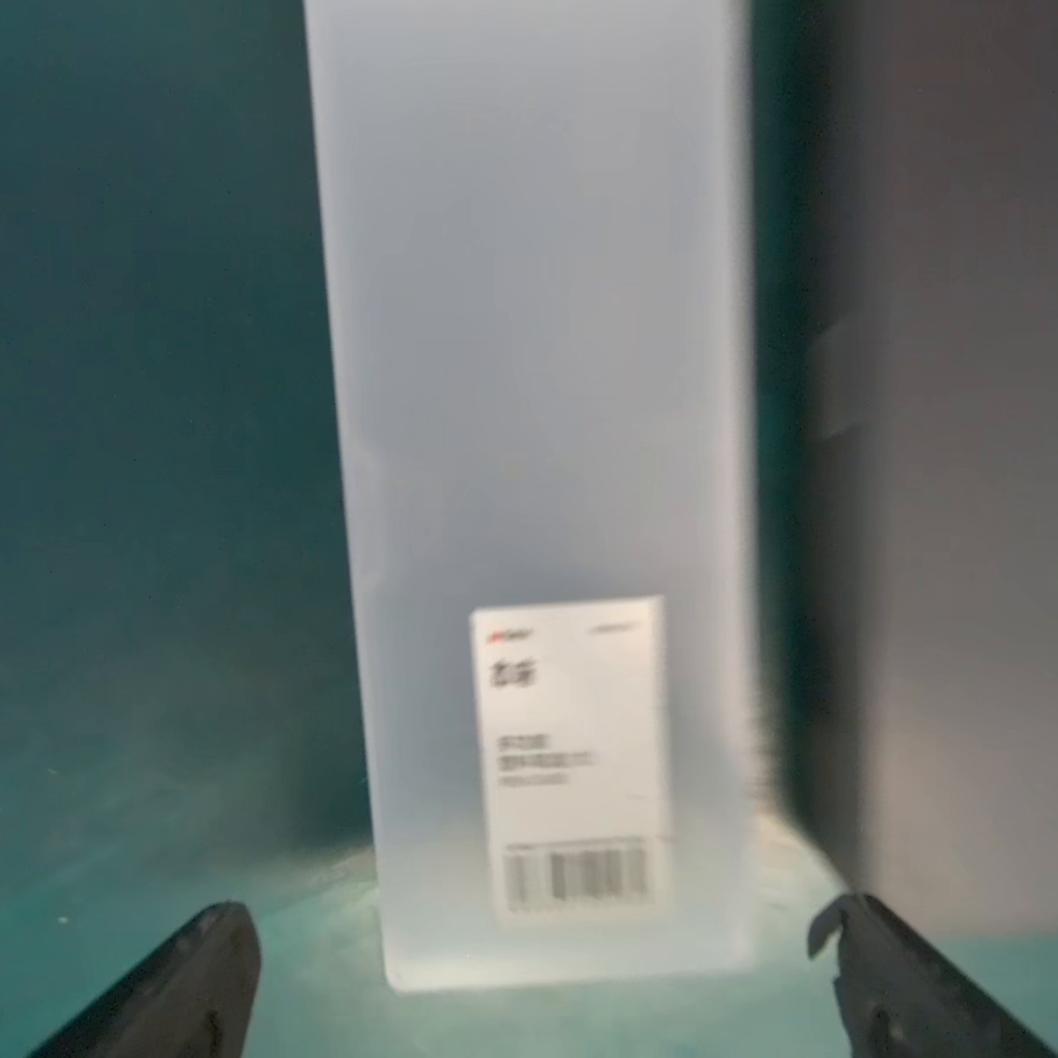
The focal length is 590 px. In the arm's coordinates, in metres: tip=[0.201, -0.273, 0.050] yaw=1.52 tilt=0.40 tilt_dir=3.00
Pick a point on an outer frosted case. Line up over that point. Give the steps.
Outer frosted case: at (529, 137)
Where the gripper would land: (544, 844)
Error right in the image ≈ -0.003 m
Error up in the image ≈ 0.114 m
Image right, in the arm's axes = (cos(yaw), sin(yaw)) = (cos(1.52), sin(1.52)) = (0.051, 0.999)
Image up, in the arm's axes = (-sin(yaw), cos(yaw)) = (-0.999, 0.051)
Move = error right × image right + error up × image up = -0.003 × (0.051, 0.999) + 0.114 × (-0.999, 0.051) = (-0.114, 0.003) m
Target = tip + move = (0.201, -0.273) + (-0.114, 0.003) = (0.087, -0.270) m
Length of the move = √((-0.114)² + 0.003²) = 0.114 m
Already lined up (within 0.02 m)? 0.114 ≥ 0.02, so no
